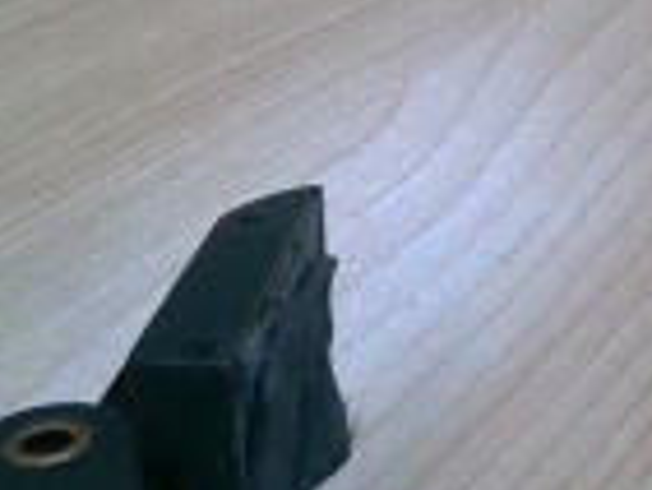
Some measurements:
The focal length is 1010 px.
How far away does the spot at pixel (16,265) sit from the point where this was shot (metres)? Roughly 0.156 m
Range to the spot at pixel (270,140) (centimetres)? Roughly 17.3 cm
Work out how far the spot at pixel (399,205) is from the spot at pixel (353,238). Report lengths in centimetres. Roughly 1.1 cm
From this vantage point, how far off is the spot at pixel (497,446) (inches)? Roughly 6.0 in
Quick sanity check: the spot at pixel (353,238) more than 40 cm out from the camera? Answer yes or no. No
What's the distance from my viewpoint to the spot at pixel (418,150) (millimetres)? Roughly 176 mm
